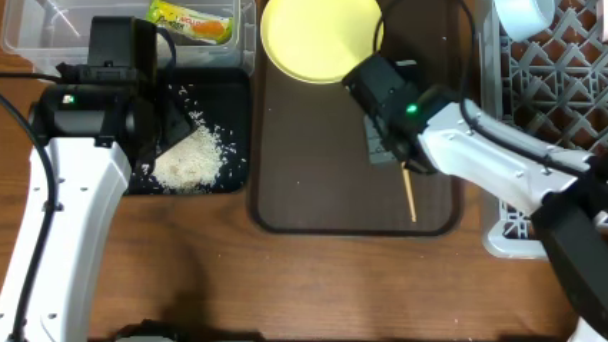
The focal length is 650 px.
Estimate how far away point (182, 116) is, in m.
0.71
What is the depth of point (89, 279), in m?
0.47
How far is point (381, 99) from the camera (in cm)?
71.0
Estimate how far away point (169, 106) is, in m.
0.71
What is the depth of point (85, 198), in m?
0.48
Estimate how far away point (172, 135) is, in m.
0.70
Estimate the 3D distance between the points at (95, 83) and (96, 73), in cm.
0.9
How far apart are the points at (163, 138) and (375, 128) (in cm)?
27.0
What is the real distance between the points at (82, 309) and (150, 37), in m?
0.26
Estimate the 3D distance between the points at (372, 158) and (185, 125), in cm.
24.8
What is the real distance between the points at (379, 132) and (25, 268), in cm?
48.0
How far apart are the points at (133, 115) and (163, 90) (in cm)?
17.7
